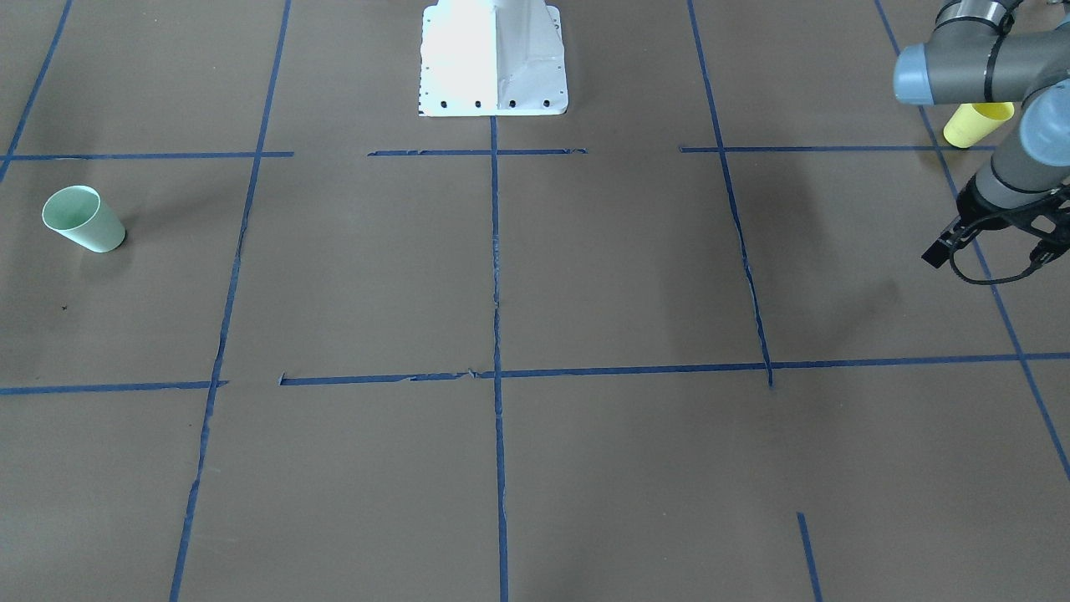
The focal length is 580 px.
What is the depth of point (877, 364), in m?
0.872
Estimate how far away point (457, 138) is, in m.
1.003
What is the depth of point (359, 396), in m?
0.812
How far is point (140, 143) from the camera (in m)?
0.972
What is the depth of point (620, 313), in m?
0.884
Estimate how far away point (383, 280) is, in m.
0.888
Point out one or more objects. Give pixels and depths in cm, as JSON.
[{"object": "green plastic cup", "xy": [79, 213], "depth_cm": 86.6}]
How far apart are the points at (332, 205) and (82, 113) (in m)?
0.480
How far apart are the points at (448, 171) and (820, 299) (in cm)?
63.5
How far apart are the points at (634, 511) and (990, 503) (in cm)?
48.6
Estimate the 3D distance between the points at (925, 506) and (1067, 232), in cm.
38.4
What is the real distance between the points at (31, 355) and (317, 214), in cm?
43.4
